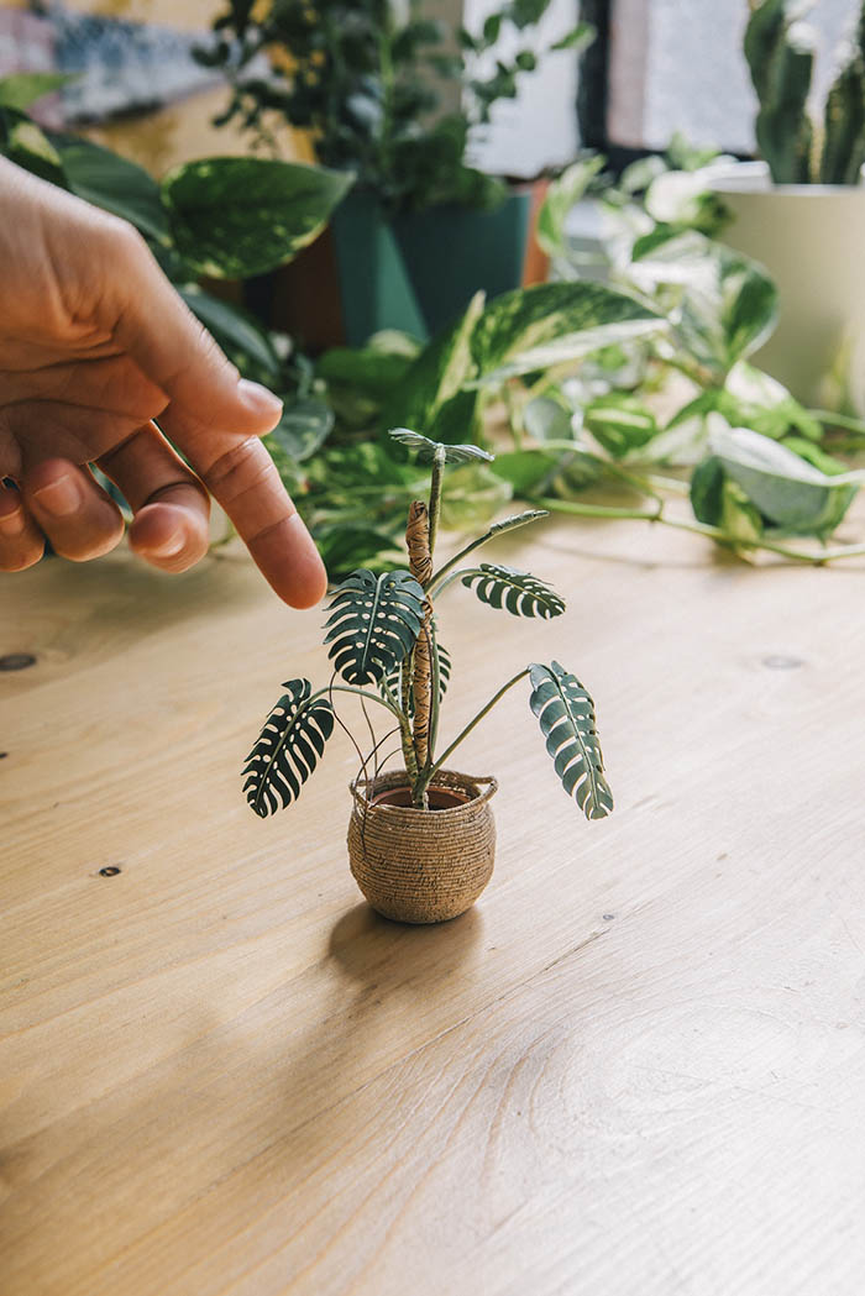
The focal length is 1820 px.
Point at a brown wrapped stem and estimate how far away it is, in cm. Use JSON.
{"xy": [424, 636], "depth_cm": 43.7}
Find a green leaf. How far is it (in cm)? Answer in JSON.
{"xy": [555, 326], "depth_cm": 69.0}
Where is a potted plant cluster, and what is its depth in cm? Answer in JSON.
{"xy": [412, 682], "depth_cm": 45.0}
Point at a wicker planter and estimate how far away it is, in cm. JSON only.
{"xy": [423, 846], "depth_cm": 44.0}
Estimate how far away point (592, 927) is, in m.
0.46
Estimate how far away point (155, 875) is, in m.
0.48
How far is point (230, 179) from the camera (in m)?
0.72
